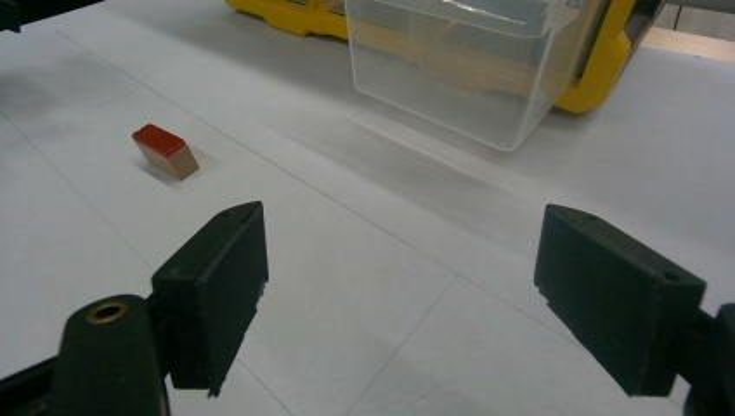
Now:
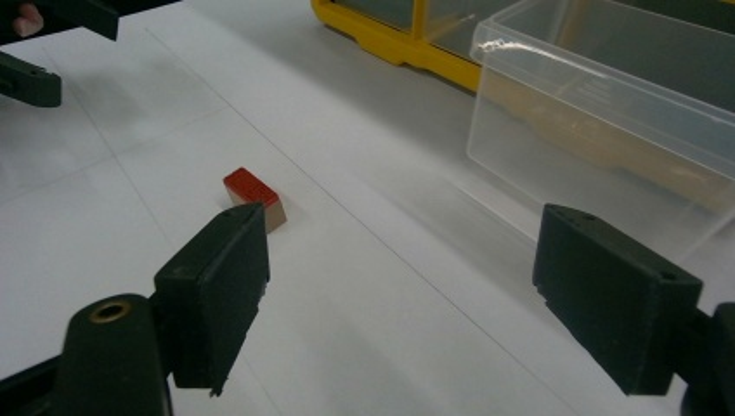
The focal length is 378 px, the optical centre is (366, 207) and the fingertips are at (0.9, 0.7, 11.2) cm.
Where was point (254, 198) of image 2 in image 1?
[162, 146]
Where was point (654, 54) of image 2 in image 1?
out of view
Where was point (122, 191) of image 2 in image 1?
[38, 167]
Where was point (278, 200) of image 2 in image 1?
[186, 147]
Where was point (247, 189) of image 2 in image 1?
[154, 140]
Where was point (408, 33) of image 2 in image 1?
[306, 4]
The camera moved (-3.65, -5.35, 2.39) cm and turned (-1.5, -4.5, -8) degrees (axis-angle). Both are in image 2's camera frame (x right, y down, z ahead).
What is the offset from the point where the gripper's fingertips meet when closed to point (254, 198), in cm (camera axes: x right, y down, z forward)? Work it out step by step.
Same point in image 1: (162, 146)
Lens distortion: small
With the camera's turn undone = (162, 146) rotated by (1.5, 4.5, 8) degrees = (208, 113)
Parallax in y = 113 - 198 = -85 px
Pixels from centre = 113 - 207 = -94 px
Depth = (focal length * move down - pixels from centre * move ahead) / parallax = (378 * (-5.35) - (-94) * 2.39) / (-85) = (-2022.3 - (-224.66)) / (-85) = -1797.64 / (-85) = 21.1 cm
Right of the camera = (x - centre x) * depth / focal length = (254 - 366) * 21.1 / 378 = -6.3 cm
Down from the camera = (y - centre y) * depth / focal length = (198 - 207) * 21.1 / 378 = -0.5 cm
Offset = (right, down, depth) - fingertips = (-6.3, -0.5, 21.1) - (0.9, 0.7, 11.2) = (-7.2, -1.2, 9.9) cm
Between the fingers? no
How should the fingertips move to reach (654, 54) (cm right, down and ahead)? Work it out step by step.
Same point in image 1: out of view, so can't triangulate
Depth ~ 18.1 cm
Right of the camera = (x - centre x) * depth / focal length = (654 - 366) * 18.1 / 378 = 13.8 cm
Down from the camera = (y - centre y) * depth / focal length = (54 - 207) * 18.1 / 378 = -7.3 cm
Offset = (right, down, depth) - fingertips = (13.8, -7.3, 18.1) - (0.9, 0.7, 11.2) = (12.9, -8.0, 6.9) cm
Between the fingers? no
